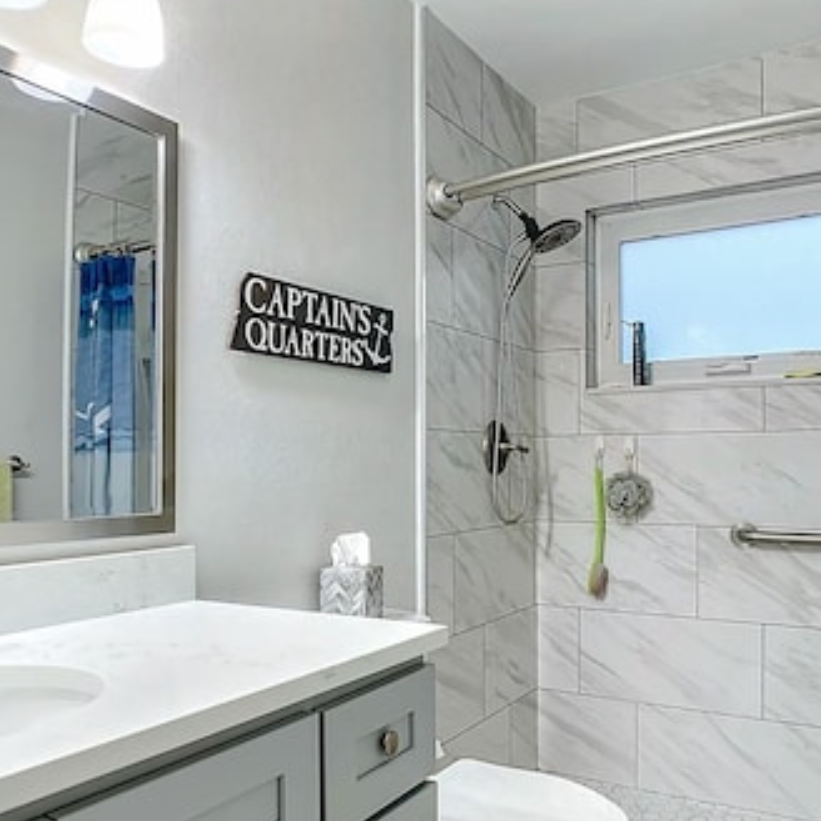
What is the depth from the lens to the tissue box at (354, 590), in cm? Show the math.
Edge pixels: (317, 590), (383, 590)
Physical span parallel to the image plane ~ 14.1 cm
Span in pixels = 383 - 317 = 66 px
Focal length ~ 860 px
Distance = focal length * physical span / span in pixels = 860 * 14.1 / 66 = 183.7 cm
